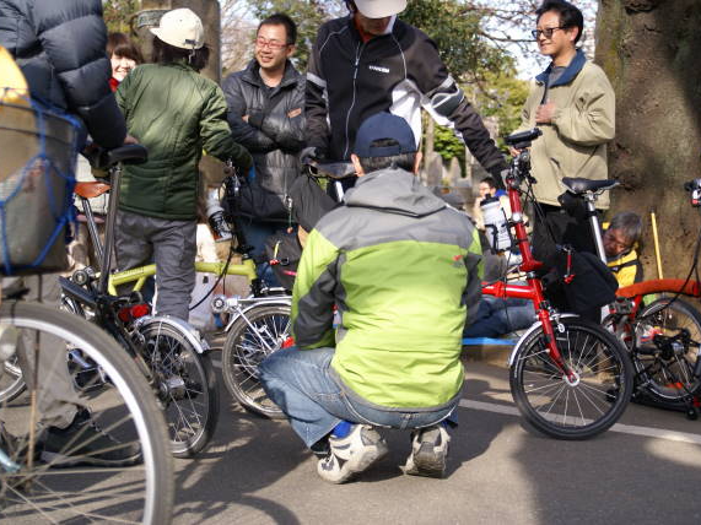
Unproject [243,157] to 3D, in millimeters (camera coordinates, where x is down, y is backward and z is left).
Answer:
(-636, -5649, 647)

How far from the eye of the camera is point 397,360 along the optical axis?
382cm

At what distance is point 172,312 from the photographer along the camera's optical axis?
5.32m

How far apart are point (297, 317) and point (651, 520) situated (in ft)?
5.52

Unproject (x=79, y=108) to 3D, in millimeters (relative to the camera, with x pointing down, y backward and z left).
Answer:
(-570, -3442, 1003)

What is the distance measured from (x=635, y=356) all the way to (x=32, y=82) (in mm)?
3987

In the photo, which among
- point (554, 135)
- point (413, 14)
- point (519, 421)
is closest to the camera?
point (519, 421)

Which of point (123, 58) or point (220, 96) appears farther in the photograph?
point (123, 58)

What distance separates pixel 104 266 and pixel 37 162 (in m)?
1.64

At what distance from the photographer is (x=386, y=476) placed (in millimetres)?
4225

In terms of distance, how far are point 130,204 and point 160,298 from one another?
0.57 m

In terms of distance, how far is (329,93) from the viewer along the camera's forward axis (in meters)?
5.68

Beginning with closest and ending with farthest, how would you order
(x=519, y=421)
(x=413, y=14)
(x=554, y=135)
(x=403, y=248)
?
(x=403, y=248) → (x=519, y=421) → (x=554, y=135) → (x=413, y=14)

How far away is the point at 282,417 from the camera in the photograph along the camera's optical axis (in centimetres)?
521

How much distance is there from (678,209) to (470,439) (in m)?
3.09

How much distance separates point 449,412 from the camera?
13.2 feet

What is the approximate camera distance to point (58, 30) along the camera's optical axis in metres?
3.31

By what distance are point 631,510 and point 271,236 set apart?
2.65m

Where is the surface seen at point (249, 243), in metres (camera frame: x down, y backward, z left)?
(-0.12, -5.87, 0.63)

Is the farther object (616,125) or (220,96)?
(616,125)

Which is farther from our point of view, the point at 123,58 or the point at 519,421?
the point at 123,58

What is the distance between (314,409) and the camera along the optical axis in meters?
4.08

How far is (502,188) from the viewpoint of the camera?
18.0 ft
